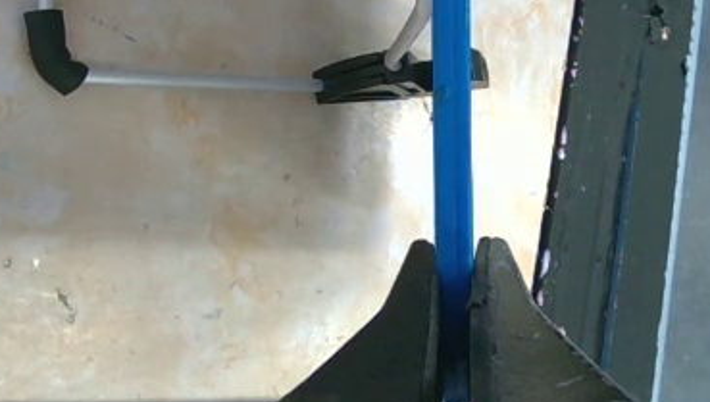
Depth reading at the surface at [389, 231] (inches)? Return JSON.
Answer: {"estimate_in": 13.9}
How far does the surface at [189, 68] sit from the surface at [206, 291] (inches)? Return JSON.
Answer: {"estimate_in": 3.0}
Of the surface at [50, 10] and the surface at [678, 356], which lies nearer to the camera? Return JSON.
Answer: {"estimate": "surface at [50, 10]"}
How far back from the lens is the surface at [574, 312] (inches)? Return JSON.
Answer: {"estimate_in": 17.2}
